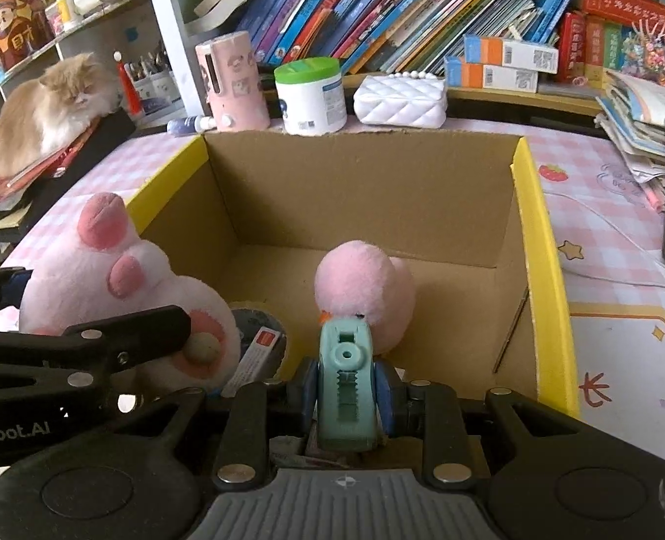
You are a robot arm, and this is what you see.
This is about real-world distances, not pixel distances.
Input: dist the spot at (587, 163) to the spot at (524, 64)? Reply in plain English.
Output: Estimated: 18.2cm.
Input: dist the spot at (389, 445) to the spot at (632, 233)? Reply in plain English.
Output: Estimated: 32.5cm.
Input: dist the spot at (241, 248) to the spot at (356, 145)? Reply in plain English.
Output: Estimated: 15.7cm.
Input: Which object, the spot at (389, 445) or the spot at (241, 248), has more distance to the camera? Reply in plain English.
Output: It's the spot at (241, 248).
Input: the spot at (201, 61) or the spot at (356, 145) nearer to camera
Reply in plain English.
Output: Should be the spot at (356, 145).
